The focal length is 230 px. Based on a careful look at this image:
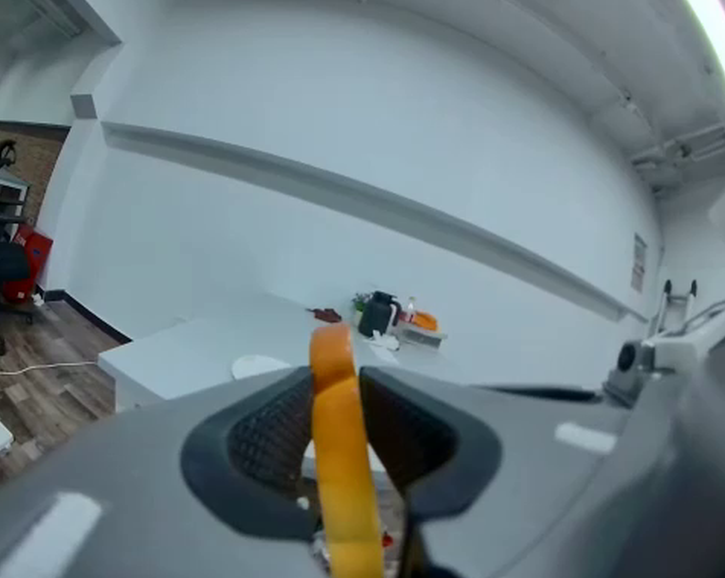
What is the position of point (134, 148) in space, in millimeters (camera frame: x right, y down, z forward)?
(-1528, -915, 913)

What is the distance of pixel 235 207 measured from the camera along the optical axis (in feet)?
3.613

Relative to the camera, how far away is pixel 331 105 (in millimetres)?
1003

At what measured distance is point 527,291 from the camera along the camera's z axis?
57.95 inches

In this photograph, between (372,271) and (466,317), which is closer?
(372,271)

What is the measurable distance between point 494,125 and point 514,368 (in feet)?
5.405

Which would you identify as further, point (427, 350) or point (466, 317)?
point (466, 317)

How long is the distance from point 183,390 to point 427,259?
1.261m

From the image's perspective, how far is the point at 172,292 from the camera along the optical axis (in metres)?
1.090

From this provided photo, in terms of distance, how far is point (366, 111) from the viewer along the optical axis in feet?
3.411

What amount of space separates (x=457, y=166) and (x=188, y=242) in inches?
63.68

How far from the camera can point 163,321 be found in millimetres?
1100

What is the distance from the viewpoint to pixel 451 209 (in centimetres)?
117.3

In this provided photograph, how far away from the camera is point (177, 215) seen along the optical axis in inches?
41.02

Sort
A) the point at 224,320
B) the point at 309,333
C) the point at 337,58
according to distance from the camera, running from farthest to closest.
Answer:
the point at 337,58 > the point at 309,333 > the point at 224,320

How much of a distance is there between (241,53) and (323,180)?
1.038m

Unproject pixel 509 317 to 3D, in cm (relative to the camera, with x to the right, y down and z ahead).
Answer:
(98.8, 20.9, 146.2)
